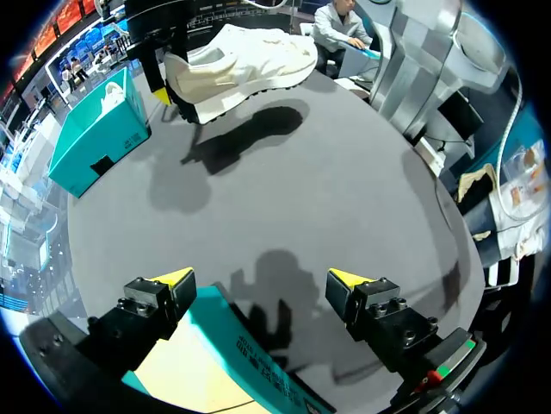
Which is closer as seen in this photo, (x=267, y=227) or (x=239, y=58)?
(x=239, y=58)

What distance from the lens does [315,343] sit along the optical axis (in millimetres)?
229

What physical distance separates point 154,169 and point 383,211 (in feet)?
1.630

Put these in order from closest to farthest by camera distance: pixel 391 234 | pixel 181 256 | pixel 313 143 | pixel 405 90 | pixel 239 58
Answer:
1. pixel 239 58
2. pixel 181 256
3. pixel 391 234
4. pixel 313 143
5. pixel 405 90

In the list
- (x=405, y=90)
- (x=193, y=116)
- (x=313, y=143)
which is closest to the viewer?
(x=193, y=116)

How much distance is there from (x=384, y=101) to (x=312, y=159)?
0.621 m

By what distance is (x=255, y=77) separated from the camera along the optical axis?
22.0 centimetres

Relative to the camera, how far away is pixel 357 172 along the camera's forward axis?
1.151 feet

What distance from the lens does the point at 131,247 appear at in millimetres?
276

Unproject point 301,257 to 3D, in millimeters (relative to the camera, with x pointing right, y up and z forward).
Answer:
(52, -83, 286)

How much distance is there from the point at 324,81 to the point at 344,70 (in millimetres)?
862

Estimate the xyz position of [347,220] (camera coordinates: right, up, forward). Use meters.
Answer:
(0.141, -0.025, 0.311)

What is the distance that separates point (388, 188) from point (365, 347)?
32.9 centimetres

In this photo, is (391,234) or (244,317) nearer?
(244,317)

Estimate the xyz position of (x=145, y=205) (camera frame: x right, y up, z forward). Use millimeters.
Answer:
(-252, 2, 309)

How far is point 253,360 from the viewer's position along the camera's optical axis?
156 millimetres

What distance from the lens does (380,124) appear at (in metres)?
0.420

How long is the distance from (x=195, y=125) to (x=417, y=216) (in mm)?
576

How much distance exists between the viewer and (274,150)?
14.33 inches

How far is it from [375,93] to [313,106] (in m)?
0.558

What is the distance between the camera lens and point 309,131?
0.389 m

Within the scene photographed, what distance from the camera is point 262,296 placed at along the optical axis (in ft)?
0.853

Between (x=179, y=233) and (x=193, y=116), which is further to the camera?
(x=179, y=233)
